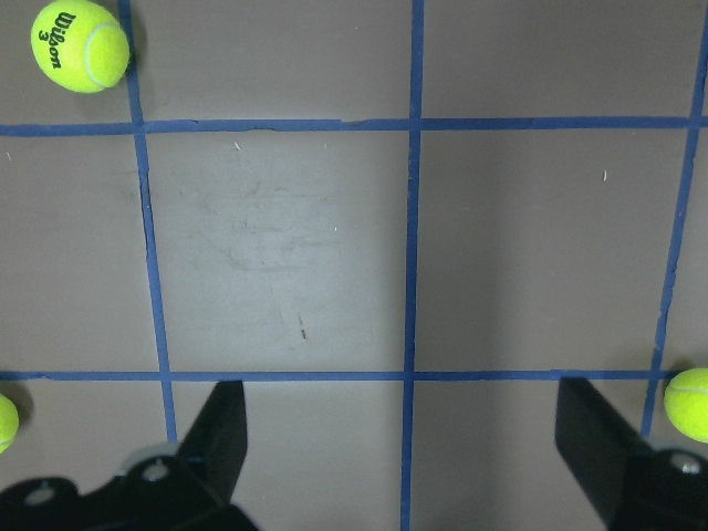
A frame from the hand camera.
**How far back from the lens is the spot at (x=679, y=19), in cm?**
42.2

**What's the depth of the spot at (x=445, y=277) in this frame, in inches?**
19.0

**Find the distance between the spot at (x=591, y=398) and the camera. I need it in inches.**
5.0

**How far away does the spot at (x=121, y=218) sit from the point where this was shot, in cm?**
46.9

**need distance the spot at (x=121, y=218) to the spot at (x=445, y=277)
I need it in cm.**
30.1

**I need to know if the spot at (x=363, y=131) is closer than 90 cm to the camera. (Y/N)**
Y

